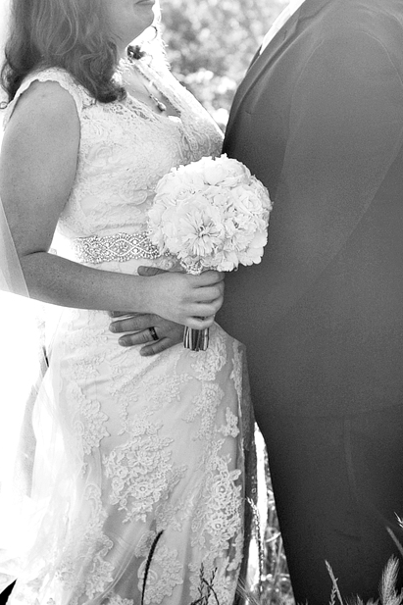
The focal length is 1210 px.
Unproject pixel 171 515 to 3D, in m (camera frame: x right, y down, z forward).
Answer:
(-0.09, 0.60, 3.39)

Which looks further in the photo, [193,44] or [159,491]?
[193,44]

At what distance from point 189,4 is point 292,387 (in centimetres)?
841

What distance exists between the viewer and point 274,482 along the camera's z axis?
332cm

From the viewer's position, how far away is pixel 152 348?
323 cm

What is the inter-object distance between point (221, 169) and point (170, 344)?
55 centimetres

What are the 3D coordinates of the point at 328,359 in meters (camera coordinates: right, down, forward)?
(0.33, 0.15, 3.13)

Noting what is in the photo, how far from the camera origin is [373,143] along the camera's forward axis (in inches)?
116

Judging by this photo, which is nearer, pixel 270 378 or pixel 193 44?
pixel 270 378

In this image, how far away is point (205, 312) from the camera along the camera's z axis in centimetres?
310

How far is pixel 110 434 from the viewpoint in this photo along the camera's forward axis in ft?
10.9

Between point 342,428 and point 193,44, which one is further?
point 193,44

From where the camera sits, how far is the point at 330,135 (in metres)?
2.95

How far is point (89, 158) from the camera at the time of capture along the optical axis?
324cm

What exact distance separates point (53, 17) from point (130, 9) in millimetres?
214

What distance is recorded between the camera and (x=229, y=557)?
3424 millimetres

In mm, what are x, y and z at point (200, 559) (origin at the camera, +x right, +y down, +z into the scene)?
(-3, 724, 3402)

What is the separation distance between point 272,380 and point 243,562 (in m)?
0.62

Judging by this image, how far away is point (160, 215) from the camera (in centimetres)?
304

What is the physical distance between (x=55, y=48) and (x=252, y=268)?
0.79 m

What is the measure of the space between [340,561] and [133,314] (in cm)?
87
